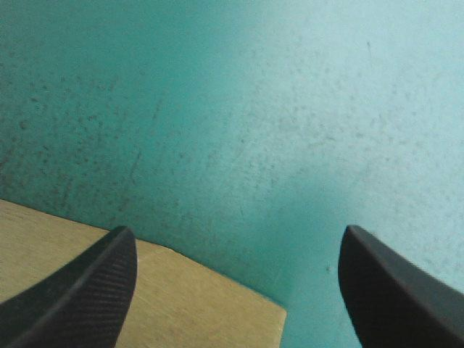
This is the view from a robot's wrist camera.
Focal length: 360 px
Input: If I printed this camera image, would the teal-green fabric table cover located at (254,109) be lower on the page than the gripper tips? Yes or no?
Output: No.
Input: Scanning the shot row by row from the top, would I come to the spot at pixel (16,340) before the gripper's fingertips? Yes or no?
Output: No.
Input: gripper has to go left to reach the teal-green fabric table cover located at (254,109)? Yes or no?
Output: No.
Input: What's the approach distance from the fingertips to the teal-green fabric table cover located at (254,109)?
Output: Approximately 174 millimetres.
